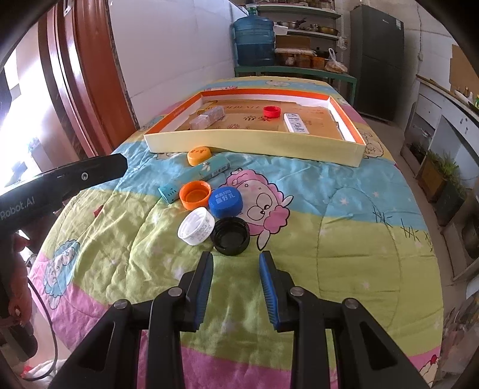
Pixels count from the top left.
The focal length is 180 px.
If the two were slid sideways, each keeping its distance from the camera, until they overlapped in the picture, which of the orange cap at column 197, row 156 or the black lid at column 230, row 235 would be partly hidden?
The orange cap
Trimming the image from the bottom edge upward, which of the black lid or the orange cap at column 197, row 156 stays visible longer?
The orange cap
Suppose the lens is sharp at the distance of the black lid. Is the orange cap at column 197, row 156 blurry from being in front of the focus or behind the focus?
Behind the focus
